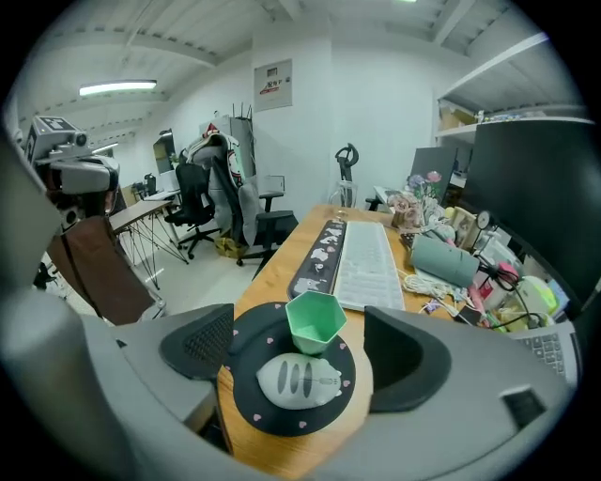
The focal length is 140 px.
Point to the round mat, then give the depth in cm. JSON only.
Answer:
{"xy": [245, 331], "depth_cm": 20.2}

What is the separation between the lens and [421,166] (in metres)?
0.846

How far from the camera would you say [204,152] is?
745 millimetres

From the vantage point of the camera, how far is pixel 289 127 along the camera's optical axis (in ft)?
4.285

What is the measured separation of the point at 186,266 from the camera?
1407 mm

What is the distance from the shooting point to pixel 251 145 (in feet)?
4.978

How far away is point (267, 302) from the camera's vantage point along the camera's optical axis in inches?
10.63

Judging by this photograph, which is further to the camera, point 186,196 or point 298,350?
point 186,196

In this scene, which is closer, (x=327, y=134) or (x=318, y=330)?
(x=318, y=330)

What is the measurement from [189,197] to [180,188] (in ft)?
0.436

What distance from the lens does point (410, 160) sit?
1164mm

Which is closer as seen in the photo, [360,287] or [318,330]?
[318,330]

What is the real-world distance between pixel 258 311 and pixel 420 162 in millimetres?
1464

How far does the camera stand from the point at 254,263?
1490mm

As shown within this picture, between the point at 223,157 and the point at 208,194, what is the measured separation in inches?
36.07

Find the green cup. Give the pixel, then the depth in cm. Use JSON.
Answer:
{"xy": [315, 321], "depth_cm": 20.9}

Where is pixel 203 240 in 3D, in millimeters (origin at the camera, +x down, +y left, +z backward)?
(52, 1367, -1886)

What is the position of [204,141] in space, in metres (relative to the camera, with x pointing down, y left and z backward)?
(-0.609, 0.579, -0.704)

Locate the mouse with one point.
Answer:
(300,380)

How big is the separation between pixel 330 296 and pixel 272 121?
1.818m
